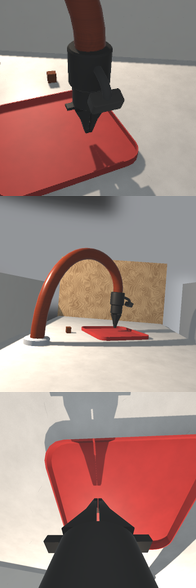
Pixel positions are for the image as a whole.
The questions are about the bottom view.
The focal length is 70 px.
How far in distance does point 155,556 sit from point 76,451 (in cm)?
37.4

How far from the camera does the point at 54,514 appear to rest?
166 mm

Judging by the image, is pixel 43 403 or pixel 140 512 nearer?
pixel 43 403

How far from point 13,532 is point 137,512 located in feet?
1.025

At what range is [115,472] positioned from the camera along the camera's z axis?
0.127 m

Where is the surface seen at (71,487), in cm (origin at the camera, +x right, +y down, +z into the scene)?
(-5.0, -0.4, 13.8)

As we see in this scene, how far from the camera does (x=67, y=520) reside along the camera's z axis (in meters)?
0.171

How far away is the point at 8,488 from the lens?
0.140 meters

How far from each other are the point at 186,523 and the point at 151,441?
0.729ft

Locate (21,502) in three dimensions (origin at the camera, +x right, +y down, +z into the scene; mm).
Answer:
(-160, 25, 153)

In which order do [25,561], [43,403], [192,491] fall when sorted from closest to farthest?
[43,403], [192,491], [25,561]

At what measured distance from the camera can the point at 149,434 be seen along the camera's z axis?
10.8 centimetres

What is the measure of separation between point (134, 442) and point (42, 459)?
0.147m

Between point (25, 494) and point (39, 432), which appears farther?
point (25, 494)

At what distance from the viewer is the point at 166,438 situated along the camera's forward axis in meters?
0.103

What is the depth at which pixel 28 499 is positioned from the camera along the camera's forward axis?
0.493 ft

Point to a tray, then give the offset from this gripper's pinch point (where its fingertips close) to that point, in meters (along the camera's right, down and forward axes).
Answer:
(127, 480), offset (0.054, -0.036, 0.005)

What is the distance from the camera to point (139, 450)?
0.114m
